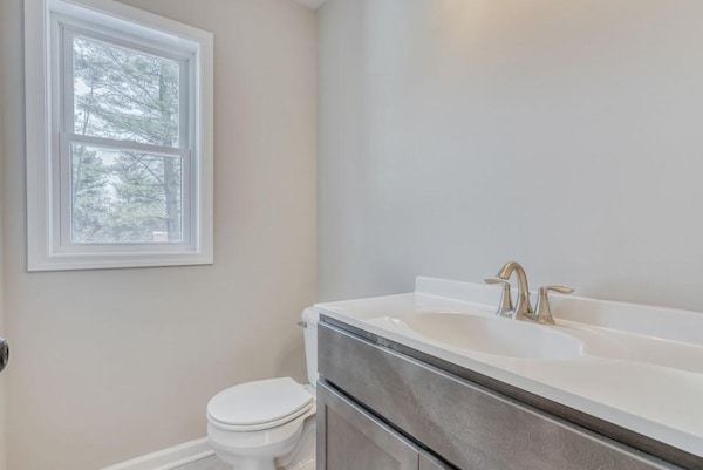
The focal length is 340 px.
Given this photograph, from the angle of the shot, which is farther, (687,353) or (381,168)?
(381,168)

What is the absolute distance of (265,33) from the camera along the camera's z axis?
1903mm

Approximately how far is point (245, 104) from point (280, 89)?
0.80 feet

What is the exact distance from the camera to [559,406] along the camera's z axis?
0.53 metres

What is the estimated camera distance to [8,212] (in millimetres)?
1297

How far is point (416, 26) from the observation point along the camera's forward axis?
4.61ft

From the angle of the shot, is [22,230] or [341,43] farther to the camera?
[341,43]

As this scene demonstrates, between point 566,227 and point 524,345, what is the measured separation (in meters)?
0.35

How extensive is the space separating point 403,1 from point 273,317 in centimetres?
172

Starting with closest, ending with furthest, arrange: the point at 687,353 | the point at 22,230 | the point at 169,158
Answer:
1. the point at 687,353
2. the point at 22,230
3. the point at 169,158

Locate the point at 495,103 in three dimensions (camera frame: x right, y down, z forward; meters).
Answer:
(0.48, -0.44, 1.13)

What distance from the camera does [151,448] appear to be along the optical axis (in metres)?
1.63

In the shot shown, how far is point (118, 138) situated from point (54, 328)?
0.89 m

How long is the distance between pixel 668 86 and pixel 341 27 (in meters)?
1.55

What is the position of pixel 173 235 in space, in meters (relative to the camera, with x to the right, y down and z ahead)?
(-0.93, 0.00, 1.75)

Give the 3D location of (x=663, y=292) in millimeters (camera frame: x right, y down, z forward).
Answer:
(739, 136, 808)

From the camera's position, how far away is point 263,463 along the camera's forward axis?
1373 millimetres

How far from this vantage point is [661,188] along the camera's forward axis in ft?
2.63

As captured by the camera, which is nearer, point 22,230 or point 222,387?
point 22,230

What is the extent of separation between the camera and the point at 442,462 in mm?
699

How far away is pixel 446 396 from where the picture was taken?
69 cm

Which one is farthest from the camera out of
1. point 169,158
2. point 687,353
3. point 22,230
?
point 169,158

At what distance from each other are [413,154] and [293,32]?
121cm
